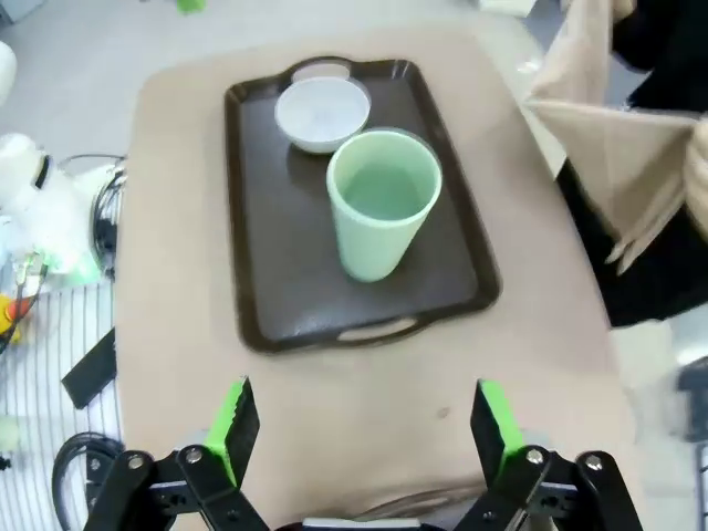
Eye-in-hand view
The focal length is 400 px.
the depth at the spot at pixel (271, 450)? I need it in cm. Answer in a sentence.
The depth of the spot at pixel (271, 450) is 38.1cm.
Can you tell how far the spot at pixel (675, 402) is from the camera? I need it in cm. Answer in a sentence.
From the viewpoint of this photo, the spot at pixel (675, 402) is 122.7cm away.
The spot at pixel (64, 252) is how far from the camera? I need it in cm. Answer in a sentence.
In this image, the depth of the spot at pixel (64, 252) is roughly 54.7cm.
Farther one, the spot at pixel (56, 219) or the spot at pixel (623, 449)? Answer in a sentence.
Measured from the camera, the farther of the spot at pixel (56, 219) and the spot at pixel (623, 449) is the spot at pixel (56, 219).
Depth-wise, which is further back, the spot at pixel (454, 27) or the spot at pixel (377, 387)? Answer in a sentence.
Of the two, the spot at pixel (454, 27) and the spot at pixel (377, 387), the farther is the spot at pixel (454, 27).
